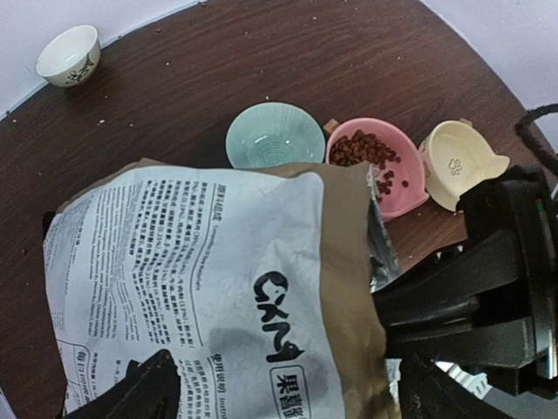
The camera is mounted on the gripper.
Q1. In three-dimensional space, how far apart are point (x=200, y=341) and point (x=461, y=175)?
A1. 0.400 m

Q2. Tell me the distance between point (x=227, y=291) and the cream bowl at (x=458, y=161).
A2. 0.390 m

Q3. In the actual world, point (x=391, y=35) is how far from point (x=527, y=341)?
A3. 0.576 m

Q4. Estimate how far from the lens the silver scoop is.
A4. I can't find the silver scoop in this picture.

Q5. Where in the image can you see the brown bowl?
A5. I can't tell, because I don't see any brown bowl.

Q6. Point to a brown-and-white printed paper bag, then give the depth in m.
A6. (x=200, y=279), 0.128 m

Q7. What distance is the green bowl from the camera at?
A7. 0.346 m

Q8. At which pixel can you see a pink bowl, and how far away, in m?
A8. (x=403, y=188), 0.352 m

